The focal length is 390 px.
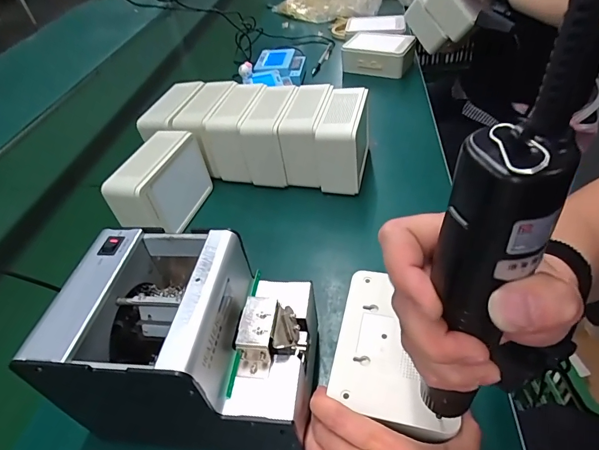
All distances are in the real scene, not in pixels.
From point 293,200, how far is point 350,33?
1.795 ft

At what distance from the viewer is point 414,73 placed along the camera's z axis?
0.827m

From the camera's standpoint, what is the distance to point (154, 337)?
1.014ft

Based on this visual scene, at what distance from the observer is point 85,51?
1153mm

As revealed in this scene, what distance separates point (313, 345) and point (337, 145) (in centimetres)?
26.5

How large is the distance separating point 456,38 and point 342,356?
648 millimetres

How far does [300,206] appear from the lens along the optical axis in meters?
0.565

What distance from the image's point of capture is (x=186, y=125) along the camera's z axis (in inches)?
22.22

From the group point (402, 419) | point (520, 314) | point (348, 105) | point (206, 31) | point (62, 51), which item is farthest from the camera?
point (206, 31)

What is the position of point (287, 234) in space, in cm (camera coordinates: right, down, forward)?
(-1.6, 1.3, 52.1)

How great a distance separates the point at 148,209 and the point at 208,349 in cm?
26.4

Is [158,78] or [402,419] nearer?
[402,419]

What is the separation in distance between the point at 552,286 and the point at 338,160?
1.292 feet

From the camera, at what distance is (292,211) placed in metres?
0.557

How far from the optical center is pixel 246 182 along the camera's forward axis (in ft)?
1.976

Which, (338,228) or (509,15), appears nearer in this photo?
(338,228)

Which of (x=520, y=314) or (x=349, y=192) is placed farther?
(x=349, y=192)

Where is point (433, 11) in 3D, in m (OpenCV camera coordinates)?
(0.250, -0.398, 0.724)

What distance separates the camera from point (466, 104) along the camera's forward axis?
2.908ft

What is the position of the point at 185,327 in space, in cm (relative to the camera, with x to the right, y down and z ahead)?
(-7.5, 6.8, 26.0)

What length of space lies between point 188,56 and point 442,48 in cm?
105.3

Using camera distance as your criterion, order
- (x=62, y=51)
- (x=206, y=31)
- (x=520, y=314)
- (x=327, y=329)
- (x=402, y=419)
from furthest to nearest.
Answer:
1. (x=206, y=31)
2. (x=62, y=51)
3. (x=327, y=329)
4. (x=402, y=419)
5. (x=520, y=314)

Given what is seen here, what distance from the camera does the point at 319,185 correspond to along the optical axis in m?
0.568
